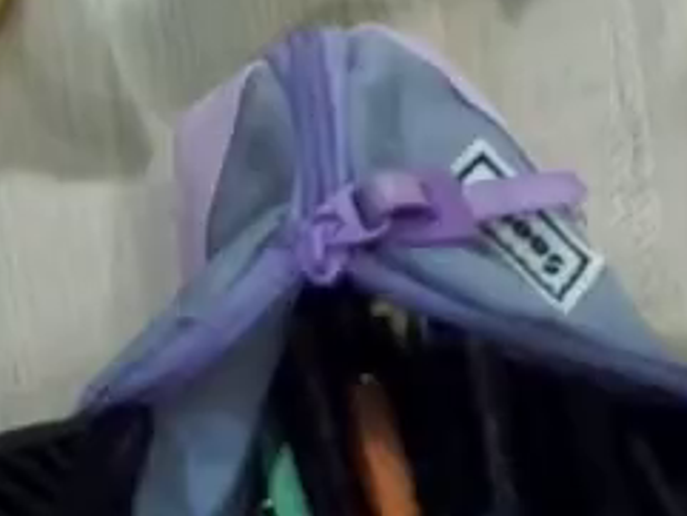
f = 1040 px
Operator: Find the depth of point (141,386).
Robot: 19.3 cm
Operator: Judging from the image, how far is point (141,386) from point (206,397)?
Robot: 1.5 cm
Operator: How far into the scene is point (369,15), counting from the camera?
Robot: 27.5 cm
